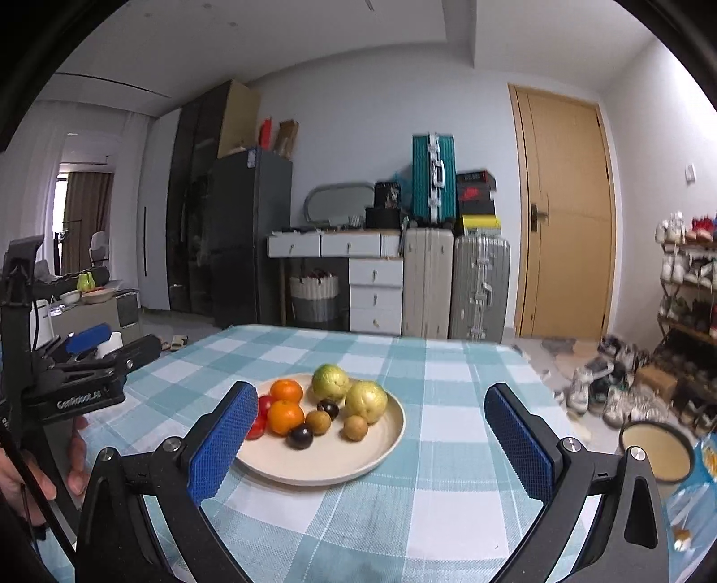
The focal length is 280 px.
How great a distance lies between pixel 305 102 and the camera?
211.8cm

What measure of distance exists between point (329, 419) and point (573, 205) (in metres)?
2.683

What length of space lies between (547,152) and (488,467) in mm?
2711

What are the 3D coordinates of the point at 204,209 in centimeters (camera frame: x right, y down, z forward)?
(-156.4, -94.1, 210.0)

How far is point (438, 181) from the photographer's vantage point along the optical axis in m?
1.682

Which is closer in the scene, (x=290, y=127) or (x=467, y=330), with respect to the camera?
(x=467, y=330)

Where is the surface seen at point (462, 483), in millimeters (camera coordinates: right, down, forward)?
(85, 161, 210)

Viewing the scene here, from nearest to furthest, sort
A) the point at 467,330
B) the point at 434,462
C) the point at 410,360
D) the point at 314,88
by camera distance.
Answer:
the point at 434,462, the point at 410,360, the point at 467,330, the point at 314,88

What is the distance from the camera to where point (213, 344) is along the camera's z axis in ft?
1.769

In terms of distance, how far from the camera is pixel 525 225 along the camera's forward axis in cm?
200.7

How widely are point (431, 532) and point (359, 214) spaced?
2161 mm

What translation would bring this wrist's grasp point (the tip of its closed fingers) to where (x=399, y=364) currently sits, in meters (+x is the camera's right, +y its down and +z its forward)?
(0.048, 0.060, 0.354)

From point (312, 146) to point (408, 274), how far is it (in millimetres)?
1600

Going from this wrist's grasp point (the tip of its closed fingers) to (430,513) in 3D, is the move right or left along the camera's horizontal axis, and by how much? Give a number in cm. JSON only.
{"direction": "right", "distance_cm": 4.8}

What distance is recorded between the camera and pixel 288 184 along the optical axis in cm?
214.5

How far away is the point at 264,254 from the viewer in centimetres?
198.4

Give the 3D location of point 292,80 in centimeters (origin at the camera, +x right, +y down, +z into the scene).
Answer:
(-84.1, -245.8, 207.5)

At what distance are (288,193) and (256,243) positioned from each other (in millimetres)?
601

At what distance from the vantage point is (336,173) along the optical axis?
2211mm

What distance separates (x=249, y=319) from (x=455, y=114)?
2.513 metres

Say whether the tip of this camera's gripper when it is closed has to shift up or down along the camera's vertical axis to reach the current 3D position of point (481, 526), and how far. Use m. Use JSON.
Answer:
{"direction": "down", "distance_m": 0.137}

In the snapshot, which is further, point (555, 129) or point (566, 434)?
point (555, 129)

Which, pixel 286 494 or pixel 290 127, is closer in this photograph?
pixel 286 494

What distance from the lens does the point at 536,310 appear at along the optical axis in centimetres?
211.7

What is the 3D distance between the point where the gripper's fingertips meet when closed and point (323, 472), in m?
0.156

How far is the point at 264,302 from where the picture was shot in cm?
203.8

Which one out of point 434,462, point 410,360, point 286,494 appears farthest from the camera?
point 410,360
